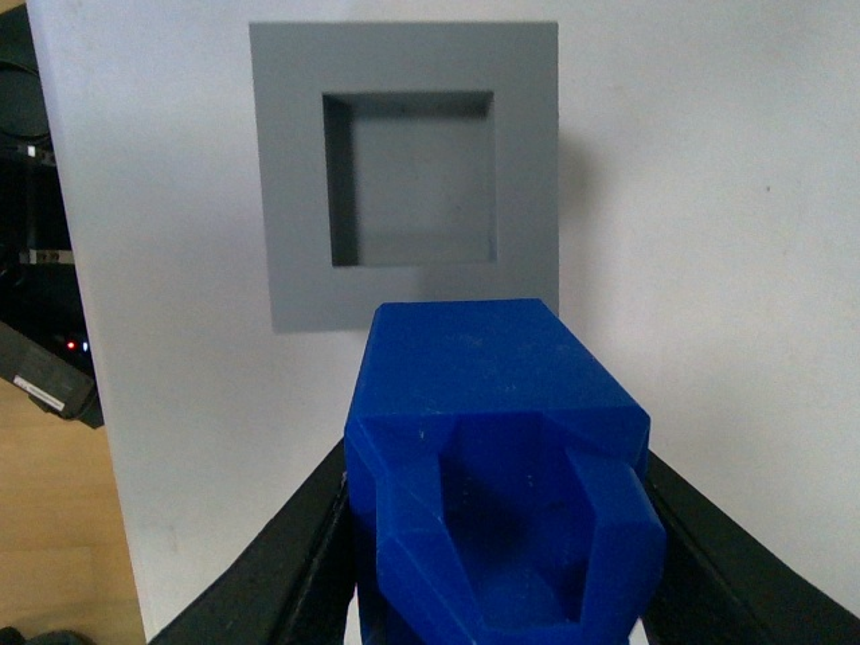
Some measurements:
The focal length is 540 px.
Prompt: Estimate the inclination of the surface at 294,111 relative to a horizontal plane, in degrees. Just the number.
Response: 3

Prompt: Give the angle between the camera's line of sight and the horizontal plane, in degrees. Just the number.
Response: 82

